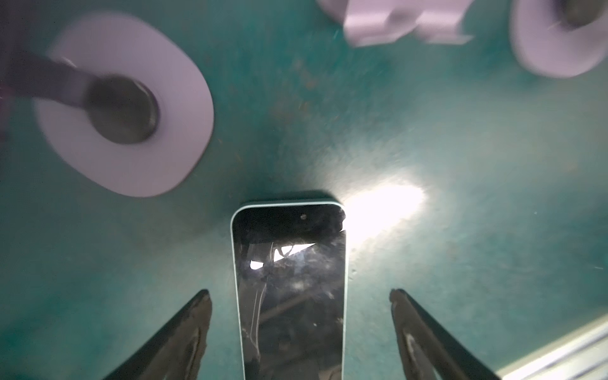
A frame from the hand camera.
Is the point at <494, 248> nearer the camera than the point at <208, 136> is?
no
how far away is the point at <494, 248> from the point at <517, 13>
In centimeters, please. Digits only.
14.9
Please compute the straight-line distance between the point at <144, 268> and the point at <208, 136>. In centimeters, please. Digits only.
8.9
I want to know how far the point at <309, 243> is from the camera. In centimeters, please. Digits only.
13.7
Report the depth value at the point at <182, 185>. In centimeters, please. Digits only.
12.8
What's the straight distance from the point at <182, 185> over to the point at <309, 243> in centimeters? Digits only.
8.4
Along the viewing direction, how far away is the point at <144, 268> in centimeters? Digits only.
13.4
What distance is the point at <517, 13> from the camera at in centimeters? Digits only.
13.1
